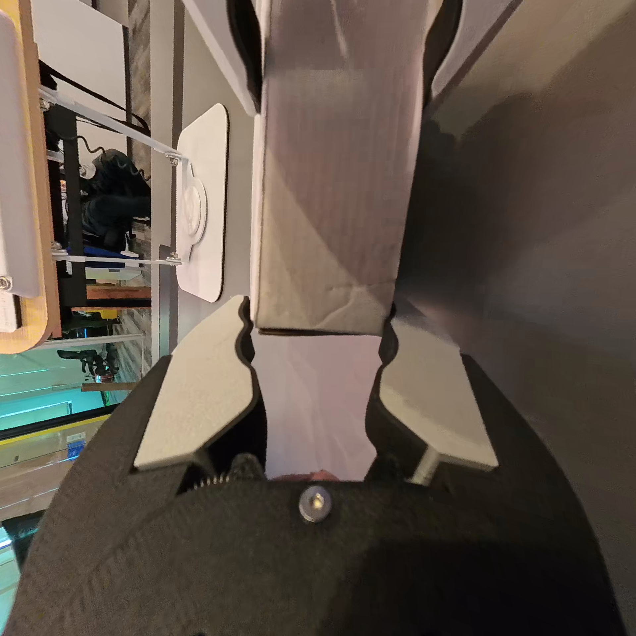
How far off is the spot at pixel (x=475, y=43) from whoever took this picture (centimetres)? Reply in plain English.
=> Maybe 6.8cm.
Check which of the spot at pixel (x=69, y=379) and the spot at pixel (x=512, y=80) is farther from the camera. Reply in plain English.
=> The spot at pixel (x=69, y=379) is more distant.
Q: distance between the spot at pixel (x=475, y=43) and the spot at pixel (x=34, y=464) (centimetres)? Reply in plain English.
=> Roughly 436.3cm.
